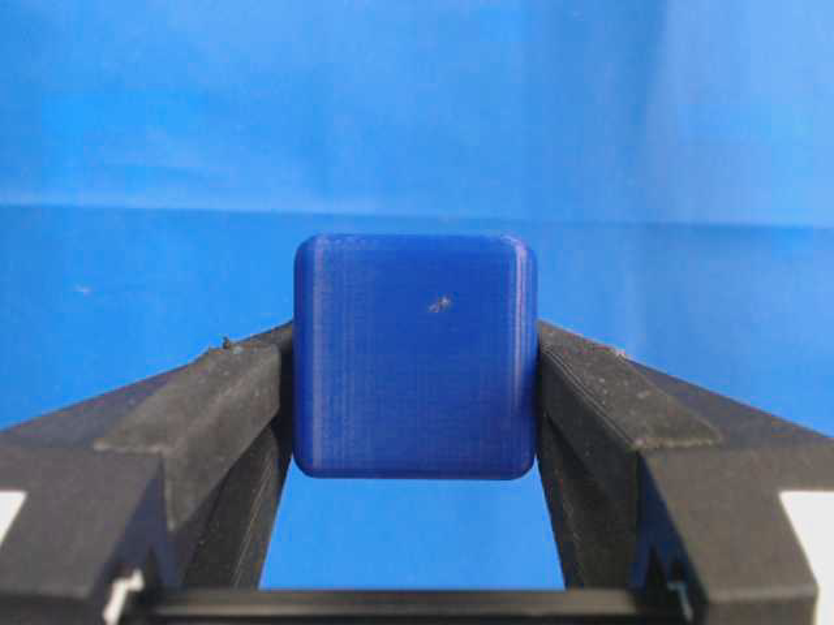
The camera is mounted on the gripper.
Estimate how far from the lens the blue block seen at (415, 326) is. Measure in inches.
Close to 5.4in.
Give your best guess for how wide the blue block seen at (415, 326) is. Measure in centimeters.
My estimate is 4.0cm.
